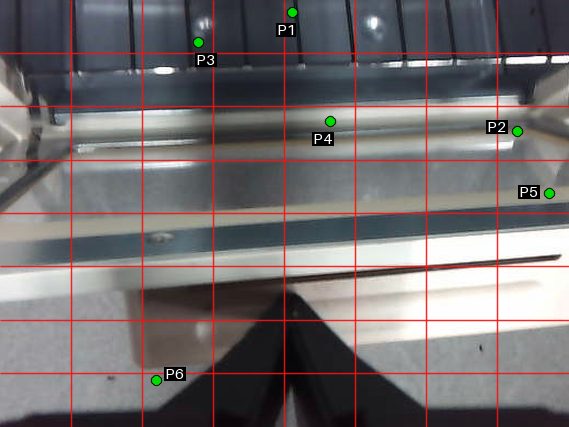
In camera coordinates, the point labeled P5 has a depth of 16 centimetres.
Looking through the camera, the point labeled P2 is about 25 centimetres away.
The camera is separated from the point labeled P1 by 26 centimetres.
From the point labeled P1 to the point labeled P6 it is 22 centimetres.
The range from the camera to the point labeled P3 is 26 centimetres.
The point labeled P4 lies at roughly 26 centimetres from the camera.
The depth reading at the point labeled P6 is 29 centimetres.
